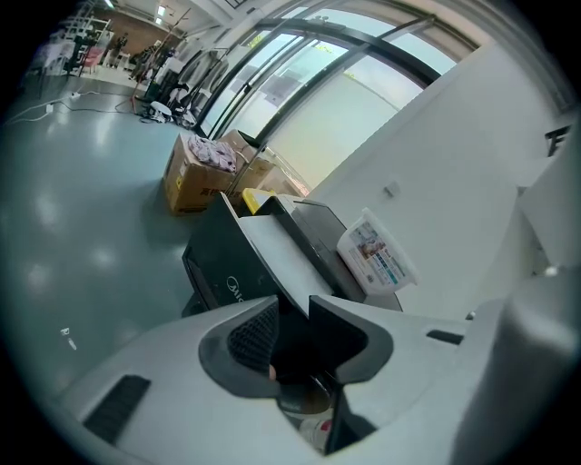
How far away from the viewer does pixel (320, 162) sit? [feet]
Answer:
4.1 feet.
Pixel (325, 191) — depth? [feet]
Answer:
3.2 feet.
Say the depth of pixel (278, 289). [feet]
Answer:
0.4 feet.
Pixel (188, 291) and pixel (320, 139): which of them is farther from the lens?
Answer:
Pixel (320, 139).
